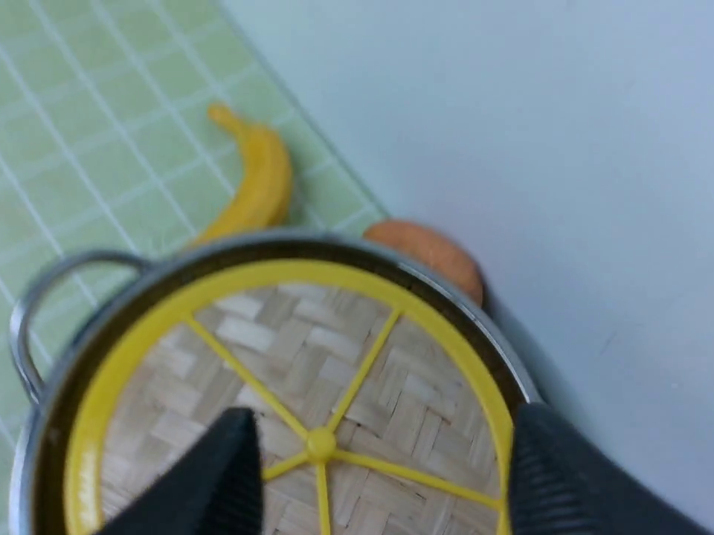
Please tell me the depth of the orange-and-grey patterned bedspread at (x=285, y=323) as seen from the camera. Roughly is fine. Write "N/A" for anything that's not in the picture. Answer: N/A
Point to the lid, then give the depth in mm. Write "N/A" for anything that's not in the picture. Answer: (x=291, y=387), 338 mm
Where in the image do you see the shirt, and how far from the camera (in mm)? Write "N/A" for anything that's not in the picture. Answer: N/A
